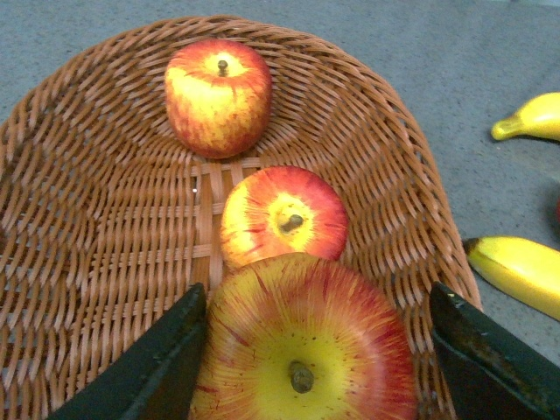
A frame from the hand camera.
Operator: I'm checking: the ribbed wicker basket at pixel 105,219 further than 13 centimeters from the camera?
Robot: Yes
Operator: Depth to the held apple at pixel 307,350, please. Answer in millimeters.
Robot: 90 millimeters
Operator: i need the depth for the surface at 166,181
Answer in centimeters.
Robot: 23.8 centimeters
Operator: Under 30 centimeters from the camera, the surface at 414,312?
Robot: Yes
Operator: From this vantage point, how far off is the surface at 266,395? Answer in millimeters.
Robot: 87 millimeters
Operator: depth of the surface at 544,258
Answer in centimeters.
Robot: 21.1 centimeters
